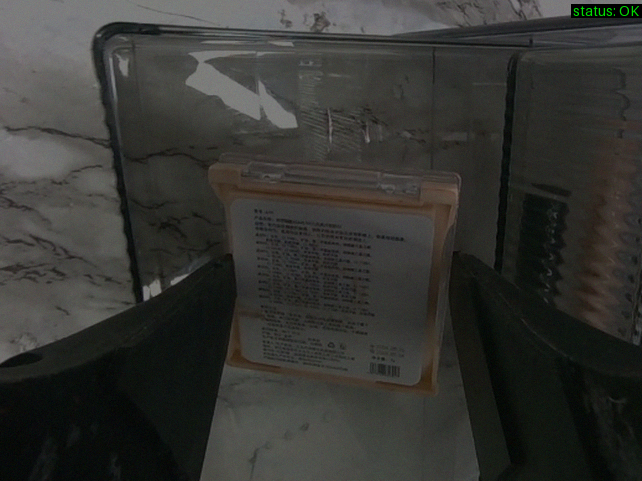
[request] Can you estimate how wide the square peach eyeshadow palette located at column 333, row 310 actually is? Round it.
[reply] 6 cm
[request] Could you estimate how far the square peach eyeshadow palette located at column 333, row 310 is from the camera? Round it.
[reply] 14 cm
